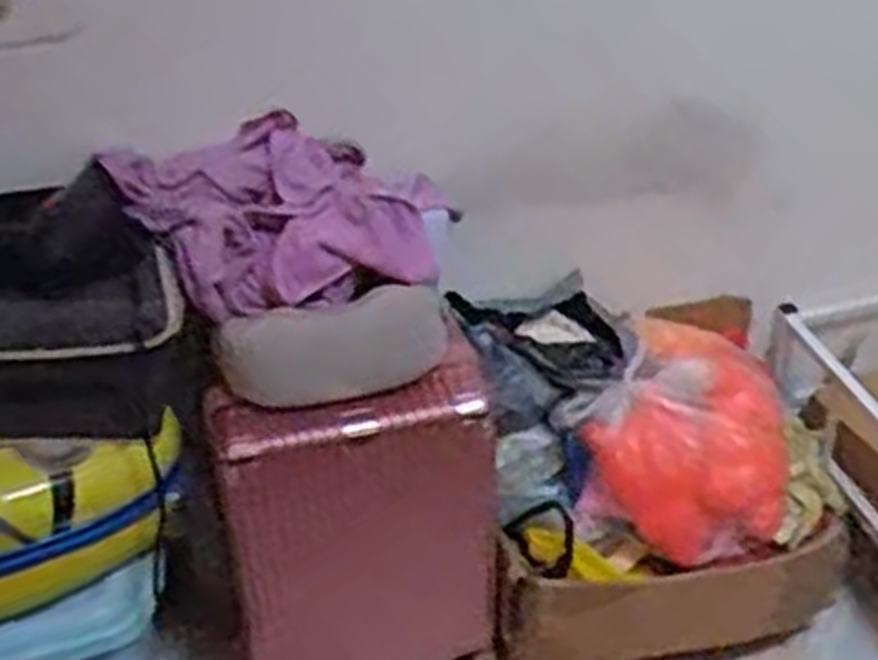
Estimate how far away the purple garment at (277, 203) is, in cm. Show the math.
Opposite edges: (98, 158), (458, 217)
Physical span ≈ 37.8 cm
Span in the image = sqrt((458 - 98)^2 + (217 - 158)^2) = 365 px
Focal length ≈ 1230 px
Depth = focal length * physical span / span in the image = 1230 * 37.8 / 365 = 127.4 cm
